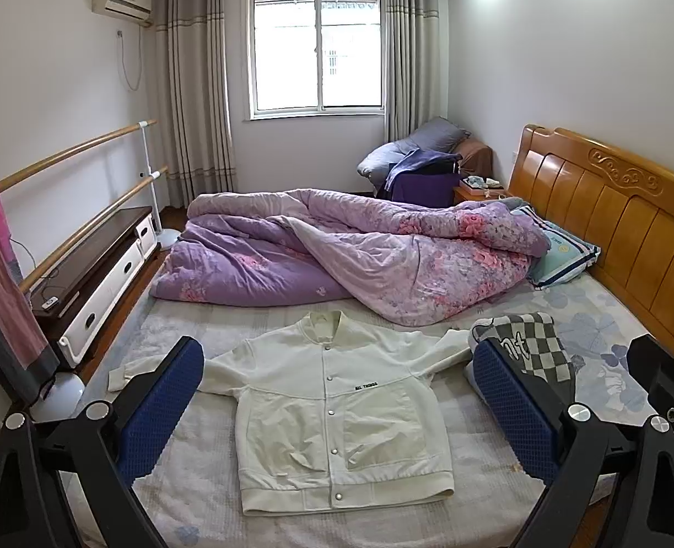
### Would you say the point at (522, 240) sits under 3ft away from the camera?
no

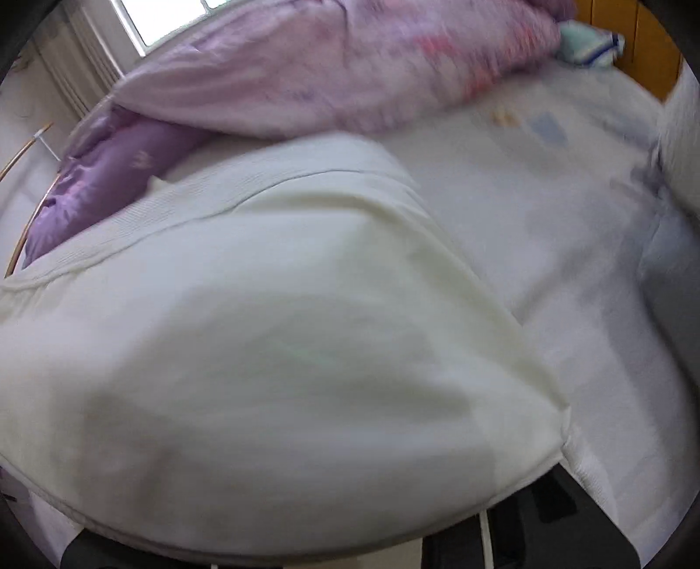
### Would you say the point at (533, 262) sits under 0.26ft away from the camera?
no

